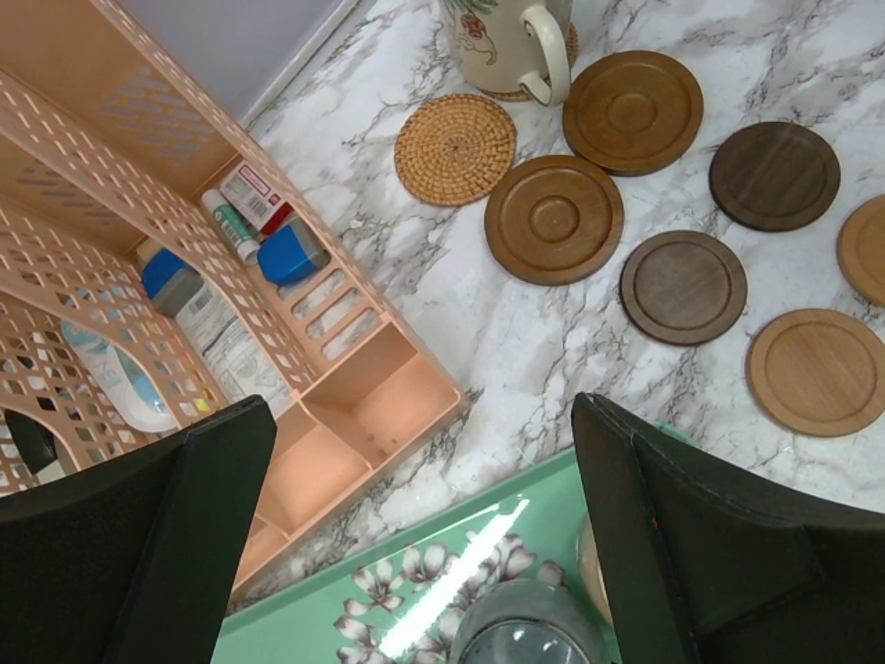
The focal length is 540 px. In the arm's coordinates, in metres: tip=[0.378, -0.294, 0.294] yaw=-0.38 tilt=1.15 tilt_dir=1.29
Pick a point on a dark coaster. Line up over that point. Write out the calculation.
Dark coaster: at (776, 176)
Spot straight below the gripper: (512, 457)
Offset right in the picture ≈ 0.209 m
Offset up in the picture ≈ 0.203 m
Picture right, in the arm's axes = (cos(yaw), sin(yaw)) = (cos(-0.38), sin(-0.38)) = (0.929, -0.371)
Picture up, in the arm's axes = (-sin(yaw), cos(yaw)) = (0.371, 0.929)
Move = offset right × picture right + offset up × picture up = 0.209 × (0.929, -0.371) + 0.203 × (0.371, 0.929) = (0.269, 0.111) m
New position = tip + move = (0.378, -0.294) + (0.269, 0.111) = (0.647, -0.183) m
Distance to move = √(0.269² + 0.111²) = 0.291 m
Lined up to begin with (within 0.02 m)? 0.291 ≥ 0.02, so no
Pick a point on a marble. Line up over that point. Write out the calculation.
Marble: at (523, 346)
Spot straight below the gripper: (512, 457)
Offset right in the picture ≈ 0.012 m
Offset up in the picture ≈ 0.086 m
Picture right, in the arm's axes = (cos(yaw), sin(yaw)) = (cos(-0.38), sin(-0.38)) = (0.929, -0.371)
Picture up, in the arm's axes = (-sin(yaw), cos(yaw)) = (0.371, 0.929)
Move = offset right × picture right + offset up × picture up = 0.012 × (0.929, -0.371) + 0.086 × (0.371, 0.929) = (0.043, 0.075) m
New position = tip + move = (0.378, -0.294) + (0.043, 0.075) = (0.421, -0.219) m
Distance to move = √(0.043² + 0.075²) = 0.086 m
Lined up to begin with (within 0.02 m)? 0.086 ≥ 0.02, so no
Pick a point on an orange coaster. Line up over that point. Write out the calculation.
Orange coaster: at (816, 363)
Spot straight below the gripper: (512, 457)
Offset right in the picture ≈ 0.215 m
Offset up in the picture ≈ 0.060 m
Picture right, in the arm's axes = (cos(yaw), sin(yaw)) = (cos(-0.38), sin(-0.38)) = (0.929, -0.371)
Picture up, in the arm's axes = (-sin(yaw), cos(yaw)) = (0.371, 0.929)
Move = offset right × picture right + offset up × picture up = 0.215 × (0.929, -0.371) + 0.060 × (0.371, 0.929) = (0.222, -0.024) m
New position = tip + move = (0.378, -0.294) + (0.222, -0.024) = (0.600, -0.318) m
Distance to move = √(0.222² + (-0.024)²) = 0.223 m
Lined up to begin with (within 0.02 m)? 0.223 ≥ 0.02, so no
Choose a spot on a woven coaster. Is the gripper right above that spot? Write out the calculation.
Woven coaster: at (457, 145)
Spot straight below the gripper: (512, 457)
Offset right in the picture ≈ -0.037 m
Offset up in the picture ≈ 0.264 m
Picture right, in the arm's axes = (cos(yaw), sin(yaw)) = (cos(-0.38), sin(-0.38)) = (0.929, -0.371)
Picture up, in the arm's axes = (-sin(yaw), cos(yaw)) = (0.371, 0.929)
Move = offset right × picture right + offset up × picture up = -0.037 × (0.929, -0.371) + 0.264 × (0.371, 0.929) = (0.064, 0.259) m
New position = tip + move = (0.378, -0.294) + (0.064, 0.259) = (0.442, -0.035) m
Distance to move = √(0.064² + 0.259²) = 0.267 m
Lined up (within 0.02 m)? 0.267 ≥ 0.02, so no
